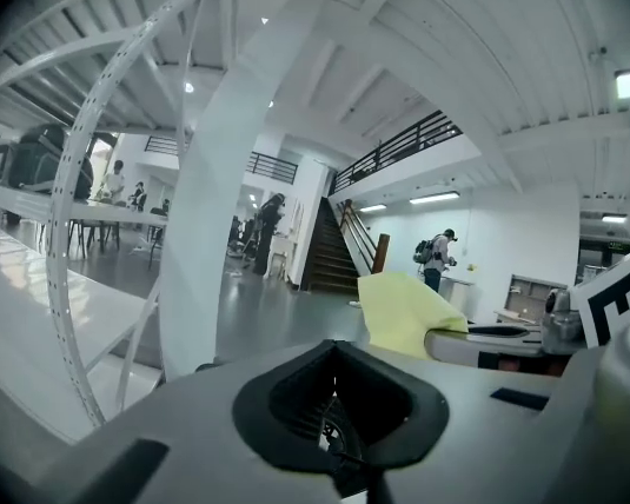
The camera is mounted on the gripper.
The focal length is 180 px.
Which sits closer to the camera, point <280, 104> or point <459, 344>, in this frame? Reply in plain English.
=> Between point <459, 344> and point <280, 104>, the nearer to the camera turns out to be point <459, 344>.
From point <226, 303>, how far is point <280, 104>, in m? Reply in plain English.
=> In the real scene, point <226, 303> and point <280, 104> are separated by 5.70 m, point to point.
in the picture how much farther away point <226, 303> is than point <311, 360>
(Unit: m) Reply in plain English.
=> Along the viewing axis, point <226, 303> lies beyond point <311, 360> by 1.87 m.
